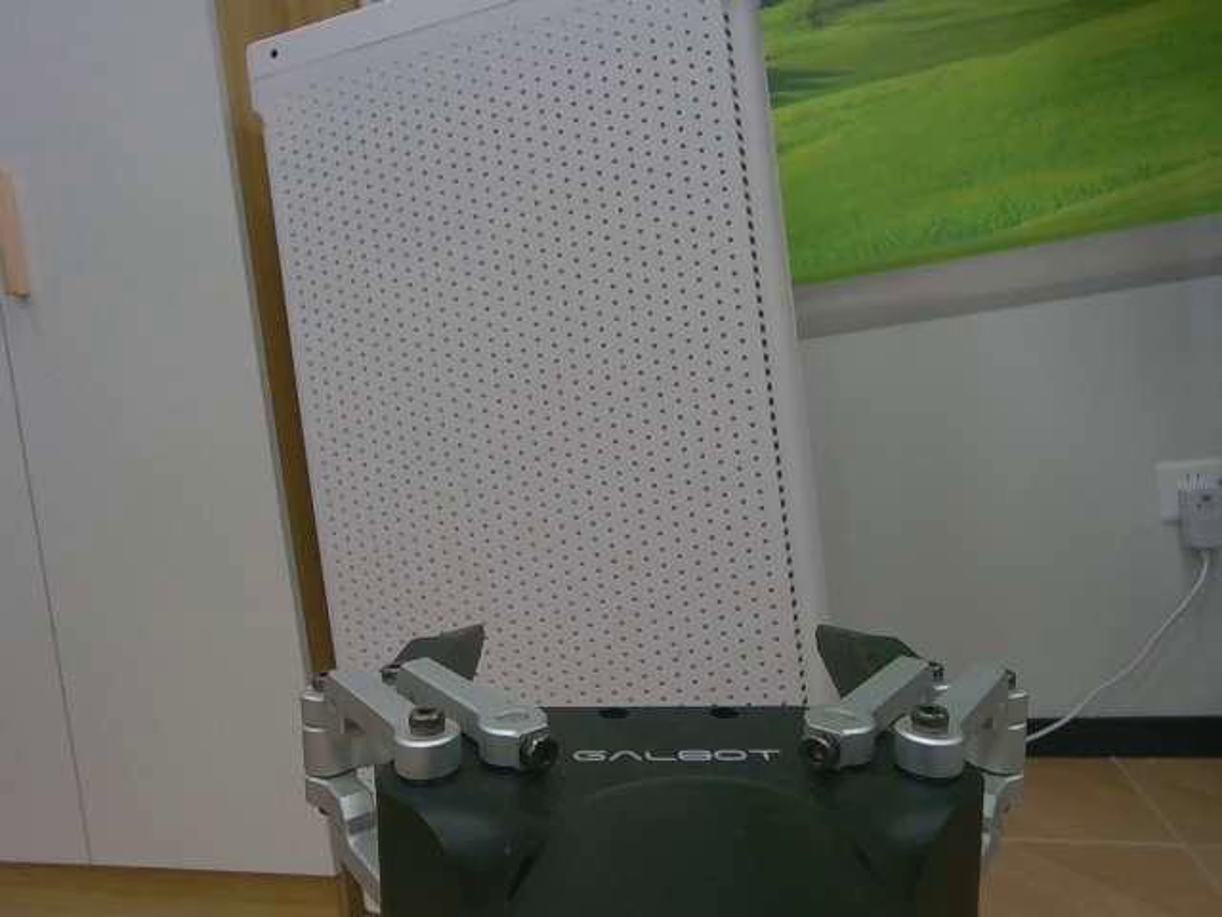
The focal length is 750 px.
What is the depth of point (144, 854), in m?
1.00
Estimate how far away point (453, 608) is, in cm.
81.4
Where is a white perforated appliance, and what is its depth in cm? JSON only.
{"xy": [524, 190], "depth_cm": 75.4}
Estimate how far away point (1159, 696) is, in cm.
109.6
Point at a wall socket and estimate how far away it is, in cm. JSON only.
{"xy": [1169, 505], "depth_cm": 106.6}
